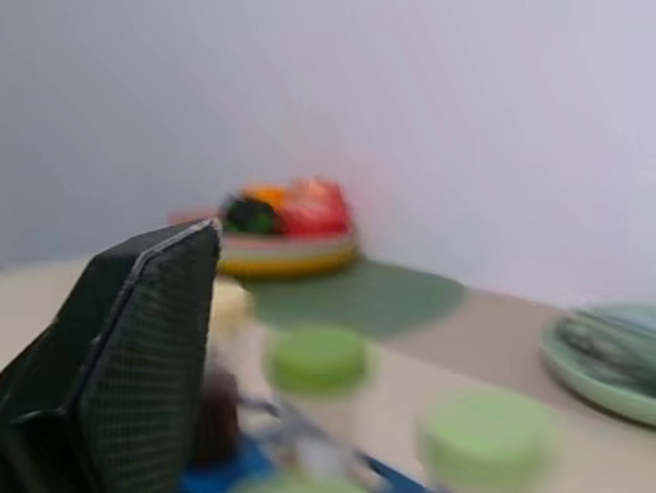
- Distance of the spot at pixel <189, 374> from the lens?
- 8.9 centimetres from the camera.
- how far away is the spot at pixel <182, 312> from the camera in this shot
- Around 8.6 centimetres.
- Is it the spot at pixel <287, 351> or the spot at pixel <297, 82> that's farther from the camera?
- The spot at pixel <297, 82>, I'd say.
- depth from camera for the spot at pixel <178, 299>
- Maybe 8.5 centimetres.
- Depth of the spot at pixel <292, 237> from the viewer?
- It's roughly 75.0 centimetres from the lens.
